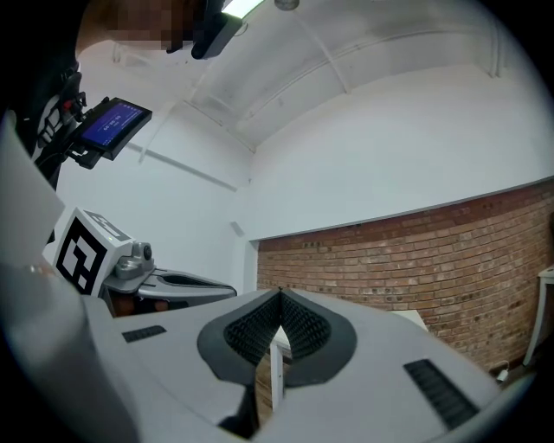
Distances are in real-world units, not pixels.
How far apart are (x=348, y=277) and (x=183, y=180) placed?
191.5cm

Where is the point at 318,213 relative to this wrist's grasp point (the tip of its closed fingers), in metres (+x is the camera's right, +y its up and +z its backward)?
(0.333, 0.141, -0.982)

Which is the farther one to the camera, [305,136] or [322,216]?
[305,136]

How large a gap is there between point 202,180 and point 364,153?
1744 millimetres

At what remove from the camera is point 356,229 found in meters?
0.981

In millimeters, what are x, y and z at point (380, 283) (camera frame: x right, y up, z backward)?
(729, -435, -763)

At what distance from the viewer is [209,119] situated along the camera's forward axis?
5.024ft

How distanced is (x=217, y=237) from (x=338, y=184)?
1.420 m

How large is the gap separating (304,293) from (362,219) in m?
0.941

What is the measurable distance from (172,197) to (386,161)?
2004 millimetres

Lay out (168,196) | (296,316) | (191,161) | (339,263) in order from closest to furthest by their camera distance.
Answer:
(296,316), (339,263), (168,196), (191,161)

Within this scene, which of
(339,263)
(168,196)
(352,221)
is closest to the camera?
(352,221)

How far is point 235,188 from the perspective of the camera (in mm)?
1762

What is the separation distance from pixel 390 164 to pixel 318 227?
2.487 feet

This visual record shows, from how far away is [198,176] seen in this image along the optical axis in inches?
55.07

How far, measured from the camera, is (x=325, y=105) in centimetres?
130.2

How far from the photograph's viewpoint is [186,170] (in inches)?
50.67

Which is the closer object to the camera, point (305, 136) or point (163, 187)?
point (163, 187)

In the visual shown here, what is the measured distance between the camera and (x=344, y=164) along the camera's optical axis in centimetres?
101.4

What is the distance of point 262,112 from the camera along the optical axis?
5.060 feet

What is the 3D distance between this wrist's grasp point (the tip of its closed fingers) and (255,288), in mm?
1685

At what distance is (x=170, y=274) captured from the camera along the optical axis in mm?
125

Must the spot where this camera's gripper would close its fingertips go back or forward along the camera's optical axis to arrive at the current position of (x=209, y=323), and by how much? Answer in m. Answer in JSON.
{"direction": "back", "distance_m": 0.055}

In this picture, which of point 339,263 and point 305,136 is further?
point 305,136

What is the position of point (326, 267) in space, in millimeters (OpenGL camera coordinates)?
(406, -384, -1067)

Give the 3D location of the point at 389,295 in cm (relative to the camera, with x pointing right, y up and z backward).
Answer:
(77.9, -51.0, -69.2)

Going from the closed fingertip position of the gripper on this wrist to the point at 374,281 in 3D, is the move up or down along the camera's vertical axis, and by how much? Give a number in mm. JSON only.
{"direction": "down", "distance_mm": 376}
